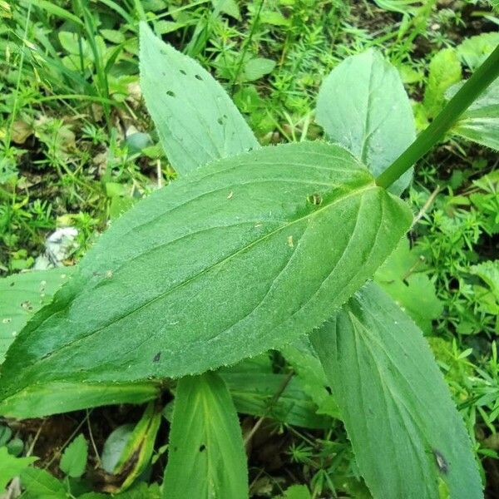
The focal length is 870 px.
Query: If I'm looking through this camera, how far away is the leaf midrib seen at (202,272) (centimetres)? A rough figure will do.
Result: around 35 cm
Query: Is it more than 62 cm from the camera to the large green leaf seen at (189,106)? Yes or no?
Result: no
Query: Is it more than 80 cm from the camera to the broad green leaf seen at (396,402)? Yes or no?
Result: no
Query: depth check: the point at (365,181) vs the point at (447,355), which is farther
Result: the point at (447,355)
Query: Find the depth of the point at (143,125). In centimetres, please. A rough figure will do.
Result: around 66 cm
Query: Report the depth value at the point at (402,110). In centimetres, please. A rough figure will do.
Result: around 47 cm
